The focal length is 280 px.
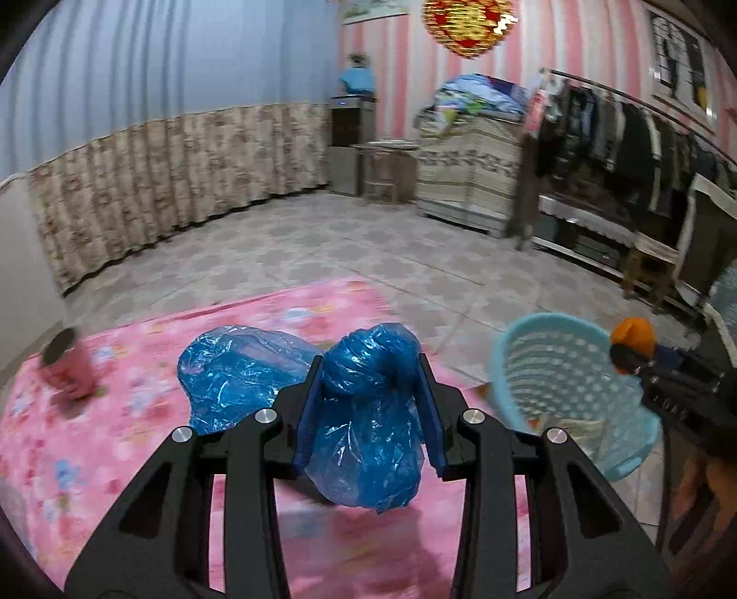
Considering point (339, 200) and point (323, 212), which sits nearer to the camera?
point (323, 212)

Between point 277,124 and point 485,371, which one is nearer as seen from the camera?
point 485,371

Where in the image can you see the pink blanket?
(115,415)

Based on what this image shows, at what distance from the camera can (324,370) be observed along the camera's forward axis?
0.359 feet

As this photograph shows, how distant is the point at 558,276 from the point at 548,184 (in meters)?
0.749

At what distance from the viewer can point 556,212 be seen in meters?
1.604

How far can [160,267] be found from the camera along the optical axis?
1.465 m

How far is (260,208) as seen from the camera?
237.3 cm

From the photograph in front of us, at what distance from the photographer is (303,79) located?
2134 millimetres

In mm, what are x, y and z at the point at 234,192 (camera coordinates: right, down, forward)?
(-1184, -886, 2212)

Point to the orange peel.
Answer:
(634, 338)

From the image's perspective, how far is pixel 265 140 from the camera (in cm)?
220.7

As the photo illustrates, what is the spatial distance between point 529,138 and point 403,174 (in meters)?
1.289

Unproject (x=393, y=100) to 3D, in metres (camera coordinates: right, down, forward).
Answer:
(0.238, -1.868, 2.298)

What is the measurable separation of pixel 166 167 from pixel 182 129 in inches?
12.76

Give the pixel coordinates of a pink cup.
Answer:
(65, 364)

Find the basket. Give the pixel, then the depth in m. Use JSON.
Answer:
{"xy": [553, 369], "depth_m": 0.370}

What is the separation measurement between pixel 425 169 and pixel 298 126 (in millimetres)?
1349

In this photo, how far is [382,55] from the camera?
2.076m

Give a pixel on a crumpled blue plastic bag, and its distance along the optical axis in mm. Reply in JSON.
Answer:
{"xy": [369, 415], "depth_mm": 102}

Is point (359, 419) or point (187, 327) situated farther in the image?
point (187, 327)

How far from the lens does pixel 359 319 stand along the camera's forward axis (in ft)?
1.189
